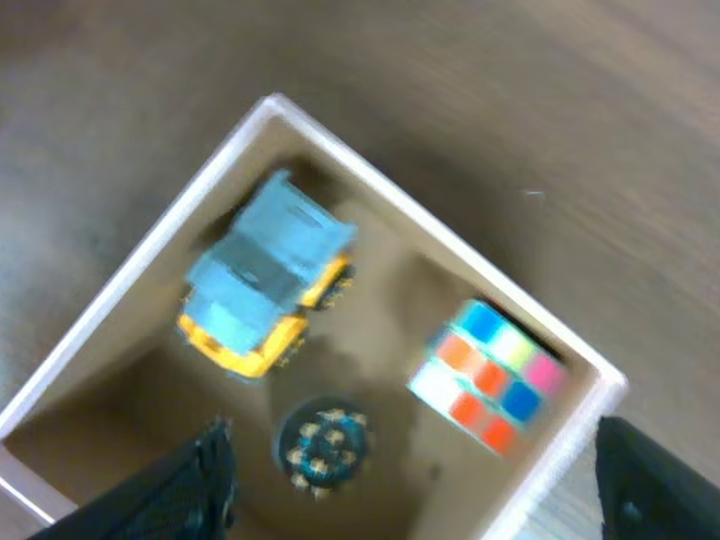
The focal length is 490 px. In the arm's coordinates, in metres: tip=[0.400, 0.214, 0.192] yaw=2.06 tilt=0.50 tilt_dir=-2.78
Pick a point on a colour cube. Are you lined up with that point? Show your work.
Colour cube: pixel (488, 377)
Going straight down, the gripper lands at: (380, 348)
Error right in the picture: about 0.052 m
Error up in the picture: about -0.008 m
Picture right, in the arm's axes = (cos(yaw), sin(yaw)) = (cos(2.06), sin(2.06)) = (-0.470, 0.883)
Picture up, in the arm's axes = (-sin(yaw), cos(yaw)) = (-0.883, -0.470)
Move = error right * picture right + error up * picture up = 0.052 * (-0.470, 0.883) + (-0.008) * (-0.883, -0.470) = (-0.017, 0.050) m
Target = tip + move = (0.400, 0.214) + (-0.017, 0.050) = (0.383, 0.264) m
Distance to move = sqrt((-0.017)^2 + 0.050^2) = 0.053 m
Lined up (within 0.02 m)? 0.053 >= 0.02, so no
